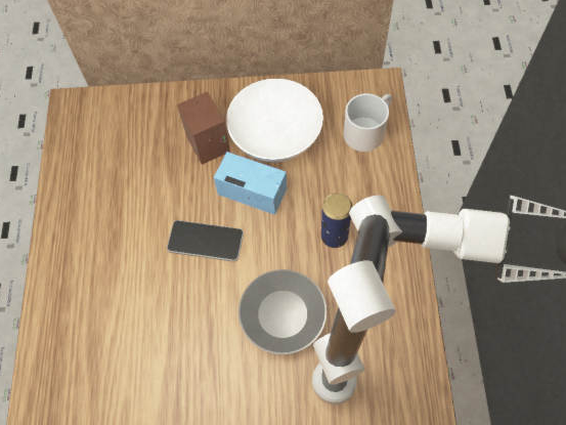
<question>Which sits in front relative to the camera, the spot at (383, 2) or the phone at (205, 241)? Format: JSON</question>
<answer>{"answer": "phone at (205, 241)"}</answer>
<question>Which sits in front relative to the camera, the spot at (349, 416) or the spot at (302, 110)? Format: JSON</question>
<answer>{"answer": "spot at (349, 416)"}</answer>
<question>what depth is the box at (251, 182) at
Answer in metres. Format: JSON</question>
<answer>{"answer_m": 1.26}</answer>
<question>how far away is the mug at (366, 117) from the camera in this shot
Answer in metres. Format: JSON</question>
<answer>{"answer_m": 1.40}</answer>
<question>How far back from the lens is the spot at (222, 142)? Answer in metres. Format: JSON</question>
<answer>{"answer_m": 1.34}</answer>
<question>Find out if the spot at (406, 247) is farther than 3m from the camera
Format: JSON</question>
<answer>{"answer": false}</answer>
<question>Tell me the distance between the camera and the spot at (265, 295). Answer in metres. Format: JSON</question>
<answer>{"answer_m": 1.23}</answer>
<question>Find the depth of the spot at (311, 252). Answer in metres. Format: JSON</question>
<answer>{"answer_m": 1.27}</answer>
